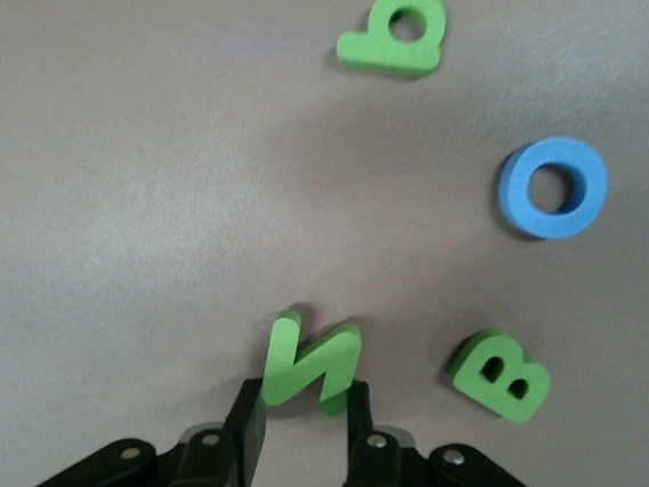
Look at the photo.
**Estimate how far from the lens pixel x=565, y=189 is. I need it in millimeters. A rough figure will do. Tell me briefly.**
149 millimetres or so.

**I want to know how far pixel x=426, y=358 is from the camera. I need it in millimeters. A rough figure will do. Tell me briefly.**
Depth: 159 millimetres.

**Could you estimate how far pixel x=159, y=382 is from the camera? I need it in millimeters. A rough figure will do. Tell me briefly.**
Approximately 165 millimetres.

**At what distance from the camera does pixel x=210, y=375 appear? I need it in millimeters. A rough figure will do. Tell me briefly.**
That's 164 millimetres.

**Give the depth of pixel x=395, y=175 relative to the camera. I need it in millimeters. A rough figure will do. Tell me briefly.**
Looks like 151 millimetres.

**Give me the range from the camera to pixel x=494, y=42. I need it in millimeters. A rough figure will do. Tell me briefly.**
Around 144 millimetres.

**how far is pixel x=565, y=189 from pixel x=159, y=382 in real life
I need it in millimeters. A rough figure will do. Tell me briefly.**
It's about 161 millimetres.

